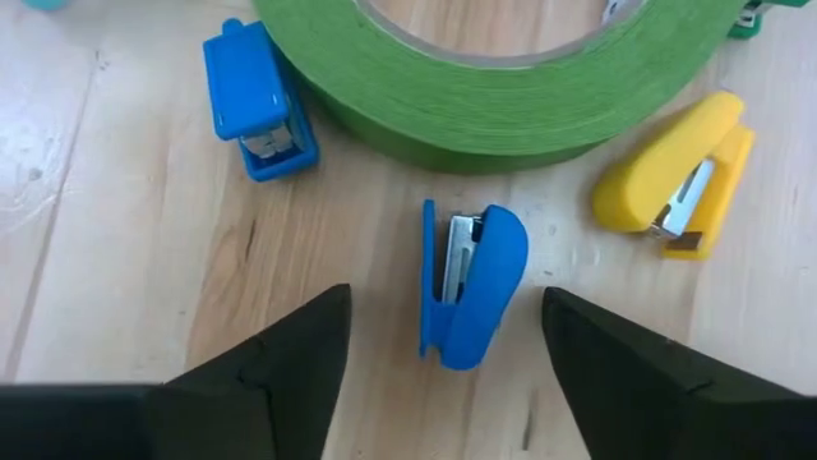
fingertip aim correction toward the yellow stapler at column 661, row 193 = 1.9 in right, 1.2 in up
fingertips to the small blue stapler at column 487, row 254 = 0.3 in right, 0.7 in up, 0.3 in back
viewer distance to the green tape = 3.5 in
